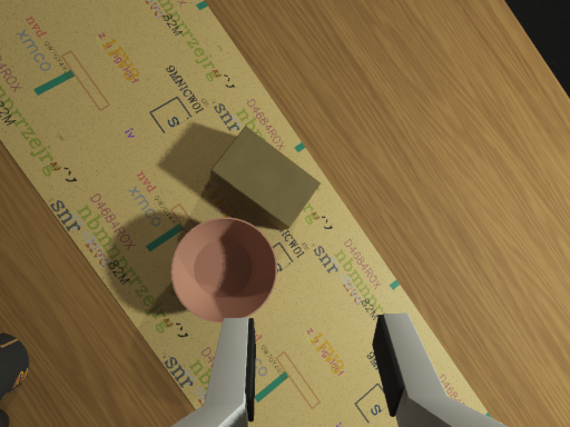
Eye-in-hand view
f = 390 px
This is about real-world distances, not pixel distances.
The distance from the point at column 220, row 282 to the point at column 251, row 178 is 9.9 cm.
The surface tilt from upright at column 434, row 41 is 90 deg.
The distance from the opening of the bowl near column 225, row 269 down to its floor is 3.3 cm.
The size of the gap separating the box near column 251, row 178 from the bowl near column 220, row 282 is 1.8 cm.
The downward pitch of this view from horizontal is 77 deg.
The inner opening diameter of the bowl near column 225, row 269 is 8.5 cm.
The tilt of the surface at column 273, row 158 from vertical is 90 deg.
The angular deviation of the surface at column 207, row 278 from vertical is 90 deg.
